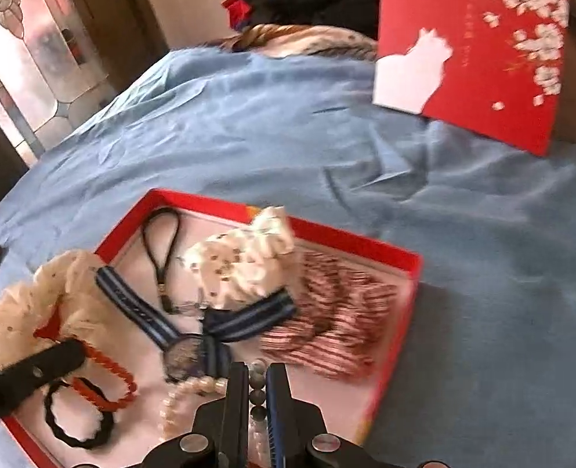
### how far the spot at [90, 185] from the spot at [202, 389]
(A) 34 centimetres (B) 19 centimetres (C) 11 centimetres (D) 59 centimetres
A

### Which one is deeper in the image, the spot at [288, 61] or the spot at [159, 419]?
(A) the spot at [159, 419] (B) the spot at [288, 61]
B

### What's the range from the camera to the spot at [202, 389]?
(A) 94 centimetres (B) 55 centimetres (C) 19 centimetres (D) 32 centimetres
C

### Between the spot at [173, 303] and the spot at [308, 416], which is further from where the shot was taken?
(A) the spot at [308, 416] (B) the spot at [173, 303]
B

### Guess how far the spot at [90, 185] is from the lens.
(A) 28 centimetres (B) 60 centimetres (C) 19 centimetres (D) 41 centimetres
D

